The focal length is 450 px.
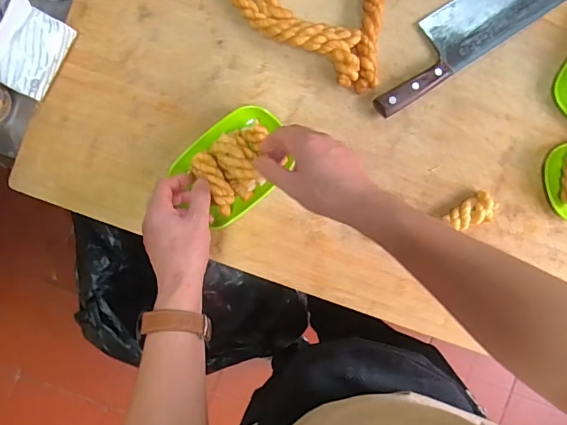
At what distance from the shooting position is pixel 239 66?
636 millimetres

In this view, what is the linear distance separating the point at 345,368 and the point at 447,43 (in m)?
0.465

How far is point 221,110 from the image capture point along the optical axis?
0.633m

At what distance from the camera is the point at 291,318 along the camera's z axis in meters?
0.989

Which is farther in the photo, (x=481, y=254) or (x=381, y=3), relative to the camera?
(x=381, y=3)

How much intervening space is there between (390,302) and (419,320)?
4.7cm

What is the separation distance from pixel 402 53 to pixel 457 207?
0.232 meters

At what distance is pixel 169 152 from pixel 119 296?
0.461 meters

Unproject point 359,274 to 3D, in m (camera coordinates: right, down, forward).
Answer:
(0.108, 0.088, 0.632)

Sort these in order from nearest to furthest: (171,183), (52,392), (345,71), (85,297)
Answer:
1. (171,183)
2. (345,71)
3. (85,297)
4. (52,392)

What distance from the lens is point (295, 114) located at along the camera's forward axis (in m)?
0.630

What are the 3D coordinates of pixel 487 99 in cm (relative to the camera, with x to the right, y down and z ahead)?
(29.3, -16.2, 64.2)

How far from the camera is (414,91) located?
61.6 centimetres

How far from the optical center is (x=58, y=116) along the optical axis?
2.065ft

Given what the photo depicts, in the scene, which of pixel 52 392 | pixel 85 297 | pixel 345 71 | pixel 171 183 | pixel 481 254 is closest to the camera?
pixel 481 254

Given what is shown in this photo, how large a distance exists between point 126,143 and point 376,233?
386 mm

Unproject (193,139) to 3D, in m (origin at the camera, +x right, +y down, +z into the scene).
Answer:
(-0.127, -0.103, 0.631)

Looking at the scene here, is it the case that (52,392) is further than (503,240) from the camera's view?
Yes

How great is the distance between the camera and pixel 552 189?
24.80 inches

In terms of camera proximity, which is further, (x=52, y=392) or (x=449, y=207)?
(x=52, y=392)

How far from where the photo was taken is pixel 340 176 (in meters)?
0.448

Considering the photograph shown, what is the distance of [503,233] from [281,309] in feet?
1.592

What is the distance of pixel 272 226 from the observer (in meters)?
0.630
